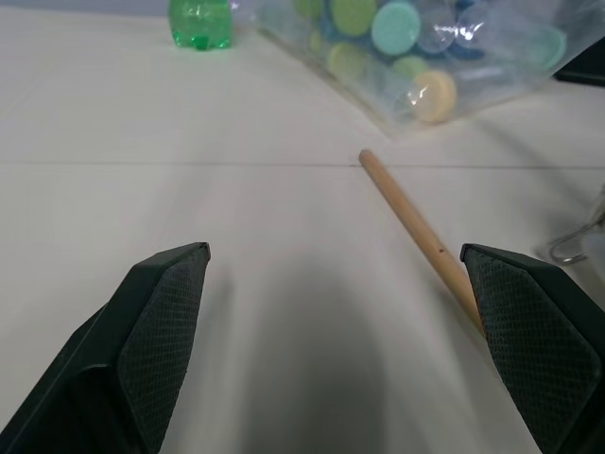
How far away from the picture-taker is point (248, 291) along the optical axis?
12.8cm

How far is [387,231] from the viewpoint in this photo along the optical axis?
0.530ft

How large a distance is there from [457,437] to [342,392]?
0.101ft

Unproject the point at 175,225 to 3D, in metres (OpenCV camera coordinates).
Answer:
(-0.052, -0.002, 0.154)

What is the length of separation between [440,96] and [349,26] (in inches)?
3.63

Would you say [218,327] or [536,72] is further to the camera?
[536,72]

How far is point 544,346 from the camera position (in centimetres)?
6.8

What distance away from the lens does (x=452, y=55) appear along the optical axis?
0.282 meters

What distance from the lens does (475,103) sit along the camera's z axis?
0.948 feet

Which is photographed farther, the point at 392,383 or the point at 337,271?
the point at 337,271

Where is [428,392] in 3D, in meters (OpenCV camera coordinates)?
(0.036, 0.046, 0.105)

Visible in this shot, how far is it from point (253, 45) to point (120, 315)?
1.295 ft

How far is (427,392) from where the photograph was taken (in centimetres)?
10.5

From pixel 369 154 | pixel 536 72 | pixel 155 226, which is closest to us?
pixel 155 226

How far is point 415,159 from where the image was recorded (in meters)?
0.221

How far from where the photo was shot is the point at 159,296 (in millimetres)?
70

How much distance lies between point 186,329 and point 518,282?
73 mm

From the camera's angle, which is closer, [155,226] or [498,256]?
[498,256]

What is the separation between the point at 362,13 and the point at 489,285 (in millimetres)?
256

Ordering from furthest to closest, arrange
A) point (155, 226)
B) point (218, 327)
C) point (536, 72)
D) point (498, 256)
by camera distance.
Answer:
point (536, 72), point (155, 226), point (218, 327), point (498, 256)

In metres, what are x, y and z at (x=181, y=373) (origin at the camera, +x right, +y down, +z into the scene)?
(-0.026, 0.032, 0.082)

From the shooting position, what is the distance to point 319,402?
4.04 inches

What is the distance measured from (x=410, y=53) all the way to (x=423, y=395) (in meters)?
0.246
